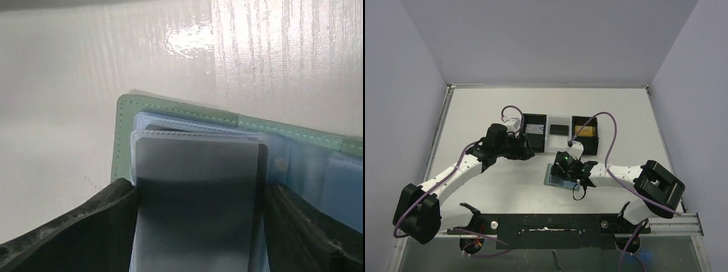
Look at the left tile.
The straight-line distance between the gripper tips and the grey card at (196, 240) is 2 centimeters.
